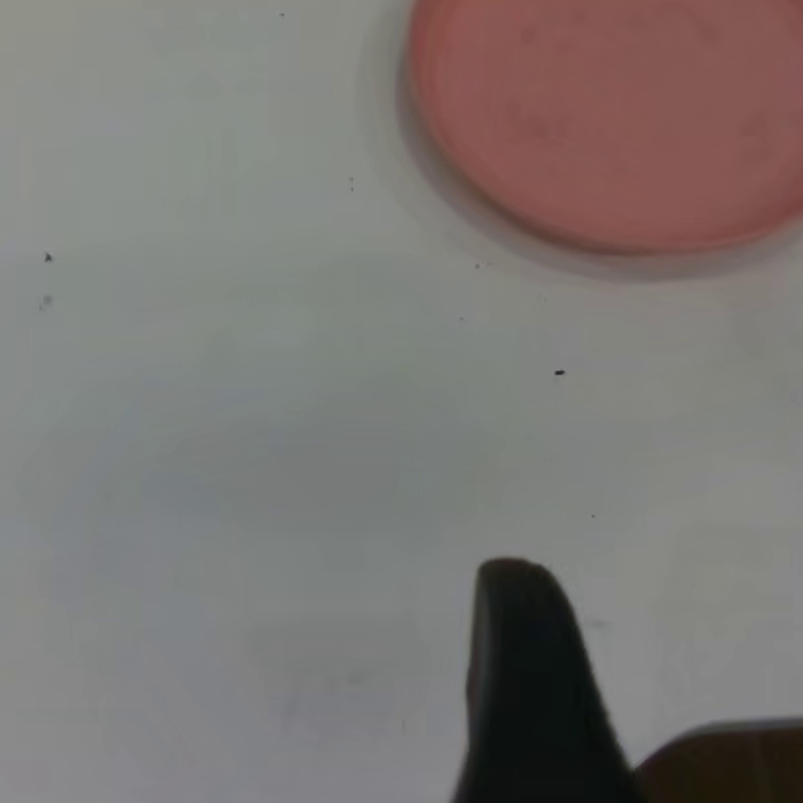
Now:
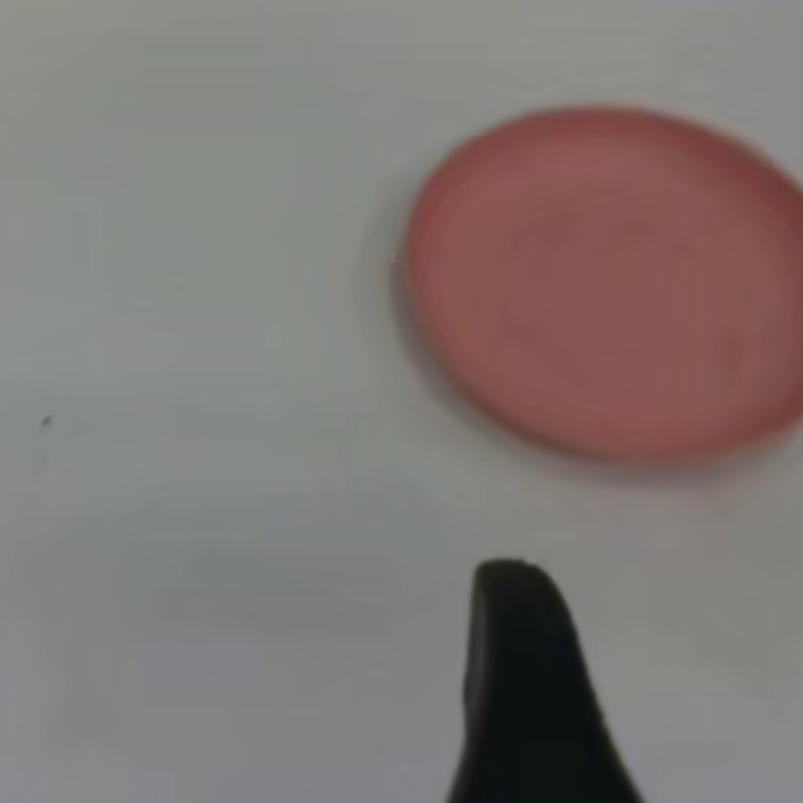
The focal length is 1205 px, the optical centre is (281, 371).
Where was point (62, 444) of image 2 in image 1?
[68, 276]
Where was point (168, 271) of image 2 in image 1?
[164, 91]
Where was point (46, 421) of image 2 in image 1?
[50, 253]
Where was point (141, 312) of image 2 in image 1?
[138, 136]
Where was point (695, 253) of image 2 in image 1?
[718, 33]
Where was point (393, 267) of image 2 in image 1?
[399, 70]
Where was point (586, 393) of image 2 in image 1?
[607, 188]
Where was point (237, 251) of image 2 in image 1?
[234, 65]
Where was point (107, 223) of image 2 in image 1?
[96, 45]
